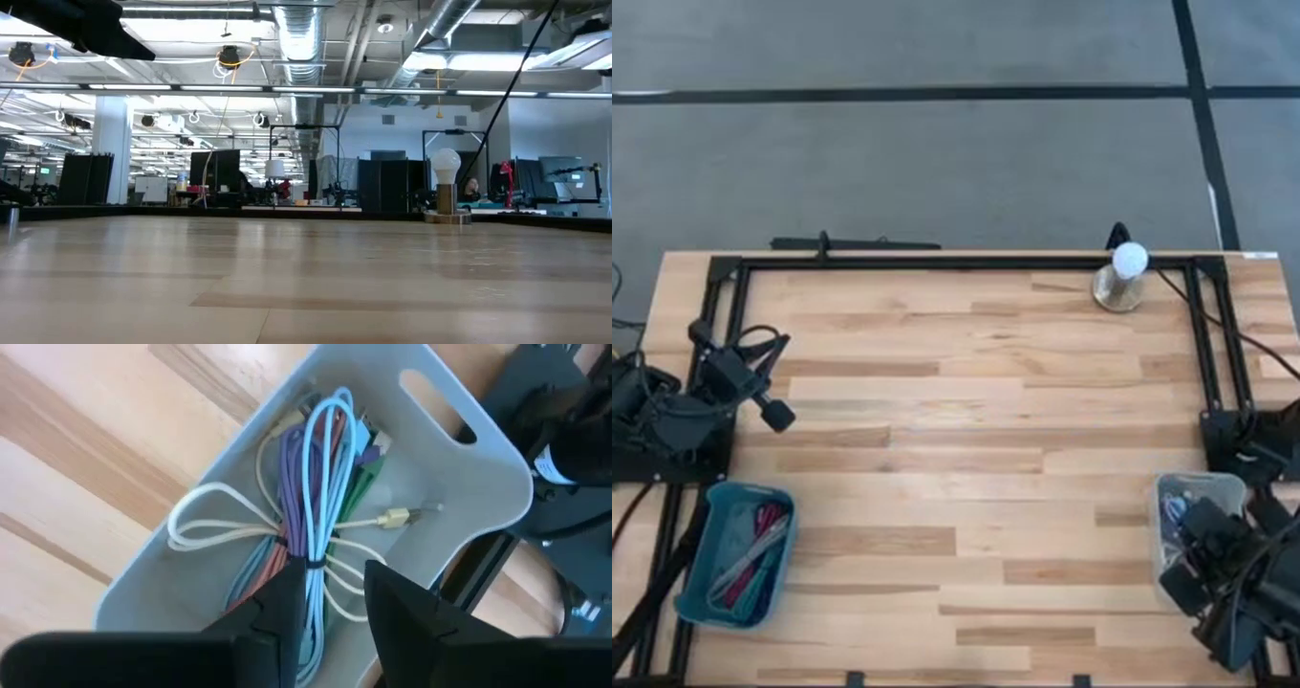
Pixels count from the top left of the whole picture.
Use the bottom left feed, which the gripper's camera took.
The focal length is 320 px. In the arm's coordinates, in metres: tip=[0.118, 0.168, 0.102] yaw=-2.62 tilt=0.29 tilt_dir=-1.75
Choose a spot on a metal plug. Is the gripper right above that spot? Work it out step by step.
Metal plug: pixel (394, 518)
Where the gripper would land: (302, 534)
Gap right in the picture ≈ 0.076 m
Gap up in the picture ≈ 0.001 m
Picture right, in the arm's axes = (cos(yaw), sin(yaw)) = (cos(-2.62), sin(-2.62)) = (-0.867, -0.498)
Picture up, in the arm's axes = (-sin(yaw), cos(yaw)) = (0.498, -0.867)
Move = gap right × picture right + gap up × picture up = 0.076 × (-0.867, -0.498) + 0.001 × (0.498, -0.867) = (-0.065, -0.039) m
New position = tip + move = (0.118, 0.168) + (-0.065, -0.039) = (0.053, 0.129) m
Length of the move = √((-0.065)² + (-0.039)²) = 0.076 m
Lined up (within 0.02 m)? 0.076 ≥ 0.02, so no
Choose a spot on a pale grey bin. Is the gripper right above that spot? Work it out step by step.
Pale grey bin: pixel (478, 468)
Where the gripper would land: (302, 534)
Gap right in the picture ≈ 0.106 m
Gap up in the picture ≈ 0.037 m
Picture right, in the arm's axes = (cos(yaw), sin(yaw)) = (cos(-2.62), sin(-2.62)) = (-0.867, -0.498)
Picture up, in the arm's axes = (-sin(yaw), cos(yaw)) = (0.498, -0.867)
Move = gap right × picture right + gap up × picture up = 0.106 × (-0.867, -0.498) + 0.037 × (0.498, -0.867) = (-0.073, -0.085) m
New position = tip + move = (0.118, 0.168) + (-0.073, -0.085) = (0.045, 0.083) m
Length of the move = √((-0.073)² + (-0.085)²) = 0.112 m
Lined up (within 0.02 m)? 0.112 ≥ 0.02, so no
